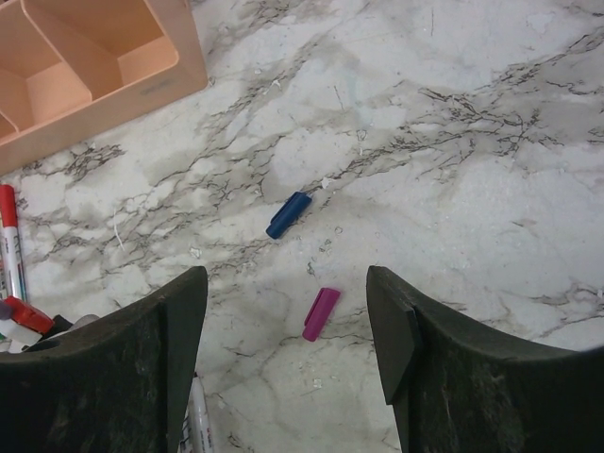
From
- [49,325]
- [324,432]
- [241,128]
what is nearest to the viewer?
[49,325]

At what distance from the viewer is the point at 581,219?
0.763 ft

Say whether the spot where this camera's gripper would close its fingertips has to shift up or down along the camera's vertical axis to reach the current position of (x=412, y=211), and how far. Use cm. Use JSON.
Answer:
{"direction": "up", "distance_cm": 3.0}

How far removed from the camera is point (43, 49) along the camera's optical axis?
0.303 metres

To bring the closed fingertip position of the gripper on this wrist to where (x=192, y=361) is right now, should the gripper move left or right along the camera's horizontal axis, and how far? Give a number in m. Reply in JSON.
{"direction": "left", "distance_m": 0.031}

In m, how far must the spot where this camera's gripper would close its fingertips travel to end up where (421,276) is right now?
0.141

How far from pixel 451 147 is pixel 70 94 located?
12.51 inches

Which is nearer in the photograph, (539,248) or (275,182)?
(539,248)

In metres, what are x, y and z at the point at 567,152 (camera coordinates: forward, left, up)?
(0.236, -0.170, 0.049)

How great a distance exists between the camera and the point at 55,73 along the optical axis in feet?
1.063

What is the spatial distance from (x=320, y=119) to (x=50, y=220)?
0.901 ft

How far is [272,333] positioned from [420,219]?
0.457 ft

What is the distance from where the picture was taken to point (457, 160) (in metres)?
0.255

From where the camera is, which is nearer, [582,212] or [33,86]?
[582,212]

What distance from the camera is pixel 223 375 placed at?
29.5 centimetres

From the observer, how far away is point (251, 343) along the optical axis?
29.0 cm

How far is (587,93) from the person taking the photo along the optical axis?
235 millimetres

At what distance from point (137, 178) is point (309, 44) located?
0.185 meters

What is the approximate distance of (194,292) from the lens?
0.129 m

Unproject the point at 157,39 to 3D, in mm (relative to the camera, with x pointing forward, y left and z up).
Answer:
(324, 129, 166)

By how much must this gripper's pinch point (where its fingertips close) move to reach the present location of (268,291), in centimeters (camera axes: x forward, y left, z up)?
(13.9, 2.0, -3.0)

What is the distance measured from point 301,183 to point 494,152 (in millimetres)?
136

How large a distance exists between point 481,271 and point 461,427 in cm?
20.0

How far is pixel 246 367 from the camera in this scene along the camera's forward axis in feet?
0.951

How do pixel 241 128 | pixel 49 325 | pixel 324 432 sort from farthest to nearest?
pixel 241 128, pixel 324 432, pixel 49 325

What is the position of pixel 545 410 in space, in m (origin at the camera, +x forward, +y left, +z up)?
(0.048, -0.031, -0.024)

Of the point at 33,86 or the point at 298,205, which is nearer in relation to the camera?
the point at 298,205
